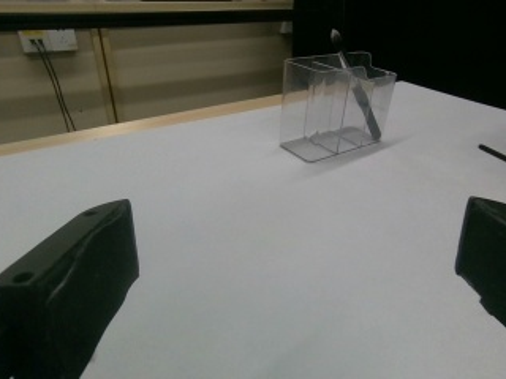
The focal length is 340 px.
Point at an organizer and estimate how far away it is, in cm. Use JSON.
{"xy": [337, 97], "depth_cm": 35.5}
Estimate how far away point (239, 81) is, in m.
1.76
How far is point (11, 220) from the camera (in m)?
0.28
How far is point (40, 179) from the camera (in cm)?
32.9
